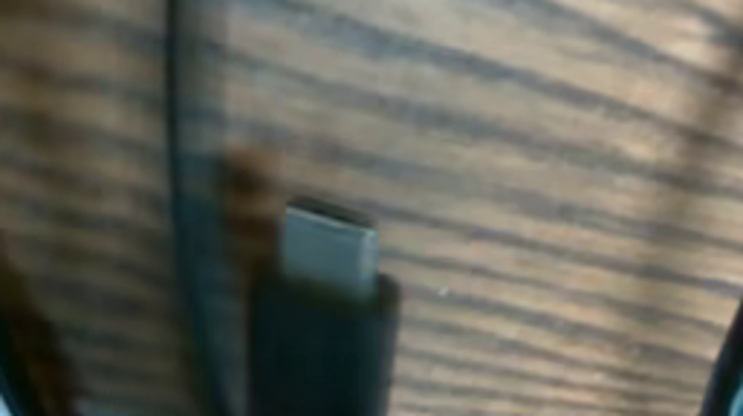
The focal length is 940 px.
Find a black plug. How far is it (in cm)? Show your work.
Location: (322, 325)
Edge pixels: (252, 356), (387, 371)
Size in the image = √((387 - 252)² + (371 - 356)²) = 136 px
Physical size ≈ 1.4 cm
Distance = focal length × physical size / size in the image = 940 × 1.4 / 136 = 9.7 cm
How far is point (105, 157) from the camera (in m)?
0.082
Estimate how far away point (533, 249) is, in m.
0.098
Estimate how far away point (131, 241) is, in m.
0.087
